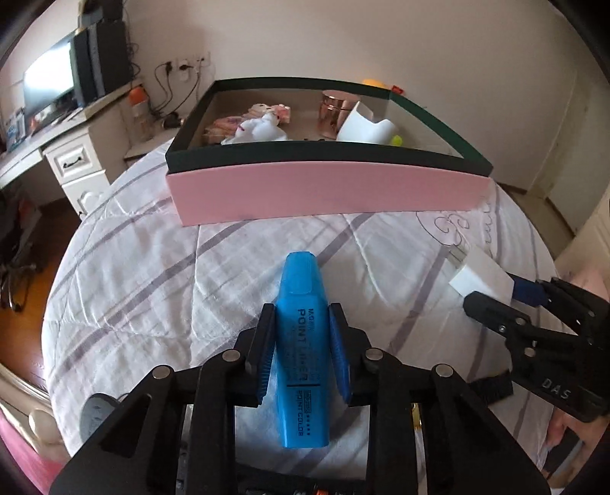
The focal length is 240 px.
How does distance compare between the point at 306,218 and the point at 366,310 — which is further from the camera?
the point at 306,218

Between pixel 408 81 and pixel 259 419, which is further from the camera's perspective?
pixel 408 81

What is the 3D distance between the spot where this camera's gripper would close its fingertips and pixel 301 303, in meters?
0.025

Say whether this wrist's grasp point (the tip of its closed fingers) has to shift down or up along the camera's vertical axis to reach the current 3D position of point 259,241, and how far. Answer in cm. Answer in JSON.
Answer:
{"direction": "up", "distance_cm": 4.0}

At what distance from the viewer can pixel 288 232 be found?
6.20 inches

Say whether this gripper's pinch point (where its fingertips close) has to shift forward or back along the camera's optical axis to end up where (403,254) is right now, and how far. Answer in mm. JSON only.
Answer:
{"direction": "forward", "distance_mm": 23}

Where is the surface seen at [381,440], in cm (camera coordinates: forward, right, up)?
(4.0, 2.0, -4.6)

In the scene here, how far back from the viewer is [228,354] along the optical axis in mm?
74

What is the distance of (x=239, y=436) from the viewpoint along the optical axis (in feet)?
0.257

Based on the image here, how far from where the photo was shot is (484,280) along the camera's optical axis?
120 millimetres

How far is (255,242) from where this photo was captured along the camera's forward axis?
0.150m

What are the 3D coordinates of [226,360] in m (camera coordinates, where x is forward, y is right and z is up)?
(0.071, -0.025, -0.038)

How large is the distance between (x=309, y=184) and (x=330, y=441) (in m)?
0.147

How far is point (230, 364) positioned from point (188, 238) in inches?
4.07

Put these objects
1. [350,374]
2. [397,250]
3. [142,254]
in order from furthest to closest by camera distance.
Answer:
[397,250] → [142,254] → [350,374]

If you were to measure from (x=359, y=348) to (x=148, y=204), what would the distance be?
0.185 meters

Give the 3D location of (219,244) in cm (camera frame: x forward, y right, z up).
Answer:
(14.6, -5.1, 0.4)

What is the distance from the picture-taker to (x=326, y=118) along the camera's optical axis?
0.234 metres

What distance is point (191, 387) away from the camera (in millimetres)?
63

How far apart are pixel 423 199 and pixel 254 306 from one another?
15.8 centimetres

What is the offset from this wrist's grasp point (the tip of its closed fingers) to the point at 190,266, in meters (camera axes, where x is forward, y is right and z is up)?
(0.003, -0.066, 0.025)

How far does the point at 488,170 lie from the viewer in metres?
0.162

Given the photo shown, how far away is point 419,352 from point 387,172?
0.391ft

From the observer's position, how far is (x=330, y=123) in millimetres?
235

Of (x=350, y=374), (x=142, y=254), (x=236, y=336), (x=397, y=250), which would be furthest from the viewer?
(x=397, y=250)

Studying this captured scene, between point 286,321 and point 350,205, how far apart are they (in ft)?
0.338

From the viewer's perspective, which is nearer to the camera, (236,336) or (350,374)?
(350,374)
